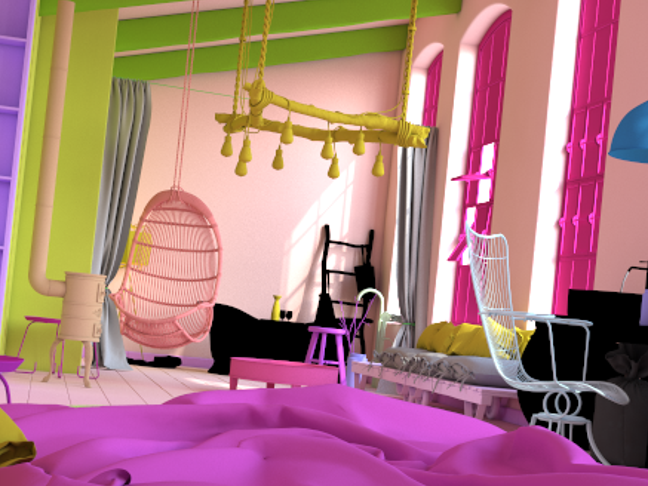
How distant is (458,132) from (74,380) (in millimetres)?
4732

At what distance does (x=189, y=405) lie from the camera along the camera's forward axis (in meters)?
2.65

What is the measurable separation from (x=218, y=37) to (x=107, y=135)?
1.41 metres

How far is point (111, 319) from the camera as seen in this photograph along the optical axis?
12514 mm

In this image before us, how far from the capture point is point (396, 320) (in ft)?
46.0

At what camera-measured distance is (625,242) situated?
8694mm

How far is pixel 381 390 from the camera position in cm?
1292

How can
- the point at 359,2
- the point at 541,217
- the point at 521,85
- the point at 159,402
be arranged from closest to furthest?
the point at 159,402 < the point at 541,217 < the point at 521,85 < the point at 359,2

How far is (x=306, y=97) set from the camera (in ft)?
49.1

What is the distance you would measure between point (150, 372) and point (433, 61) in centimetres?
479

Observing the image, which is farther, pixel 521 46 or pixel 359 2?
pixel 359 2

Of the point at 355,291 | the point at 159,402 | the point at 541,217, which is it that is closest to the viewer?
the point at 159,402

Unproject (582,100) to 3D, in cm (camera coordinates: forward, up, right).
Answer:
(1030, 112, 203)

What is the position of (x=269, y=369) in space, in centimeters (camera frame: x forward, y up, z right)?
(1022, -99, -43)

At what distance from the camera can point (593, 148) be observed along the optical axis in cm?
995

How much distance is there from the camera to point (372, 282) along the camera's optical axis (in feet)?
48.6

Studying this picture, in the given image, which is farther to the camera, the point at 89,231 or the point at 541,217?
the point at 89,231

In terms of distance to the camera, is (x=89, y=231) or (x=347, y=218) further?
(x=347, y=218)

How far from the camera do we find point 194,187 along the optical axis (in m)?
14.7

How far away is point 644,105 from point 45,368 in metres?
6.08

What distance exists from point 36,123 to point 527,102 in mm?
4102

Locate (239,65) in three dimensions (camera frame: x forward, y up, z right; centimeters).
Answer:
(1115, 149, -71)

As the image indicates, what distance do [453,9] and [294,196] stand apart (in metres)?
3.03
